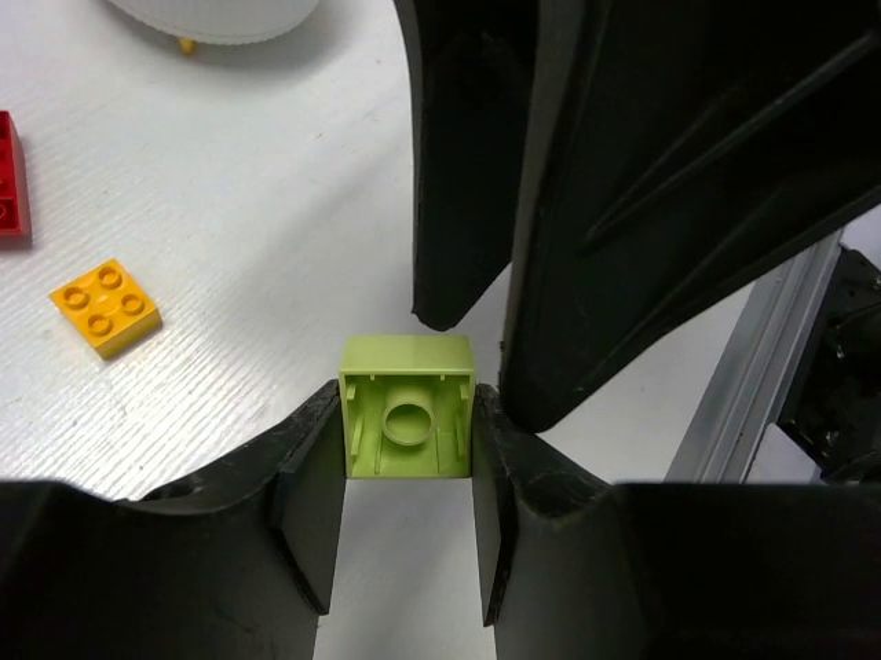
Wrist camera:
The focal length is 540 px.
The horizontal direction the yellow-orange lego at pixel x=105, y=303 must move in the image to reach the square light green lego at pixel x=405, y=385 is right.
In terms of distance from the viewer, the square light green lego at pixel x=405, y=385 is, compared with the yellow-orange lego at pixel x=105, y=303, closer.
